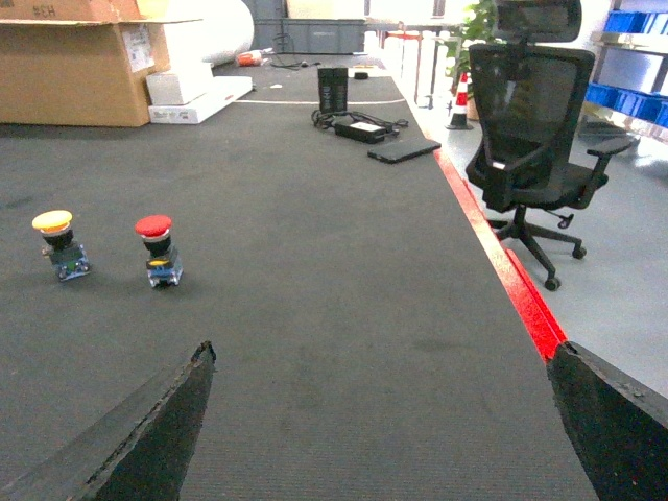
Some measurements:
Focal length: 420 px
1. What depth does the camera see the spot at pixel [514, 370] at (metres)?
0.390
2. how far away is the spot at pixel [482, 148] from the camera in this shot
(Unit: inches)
73.7
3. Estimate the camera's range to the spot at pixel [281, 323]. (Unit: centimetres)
44.5
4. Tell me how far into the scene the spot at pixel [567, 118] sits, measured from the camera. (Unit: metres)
1.518
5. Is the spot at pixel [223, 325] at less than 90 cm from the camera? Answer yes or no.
yes
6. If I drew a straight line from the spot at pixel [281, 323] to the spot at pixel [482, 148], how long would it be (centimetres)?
168.5
